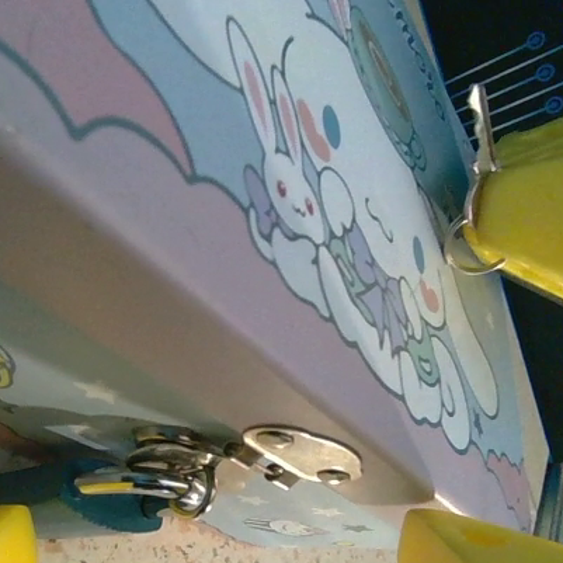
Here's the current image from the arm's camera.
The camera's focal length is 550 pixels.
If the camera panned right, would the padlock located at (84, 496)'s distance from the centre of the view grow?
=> Yes.
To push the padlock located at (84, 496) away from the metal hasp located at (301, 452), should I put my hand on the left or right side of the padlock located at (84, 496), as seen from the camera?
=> Right.
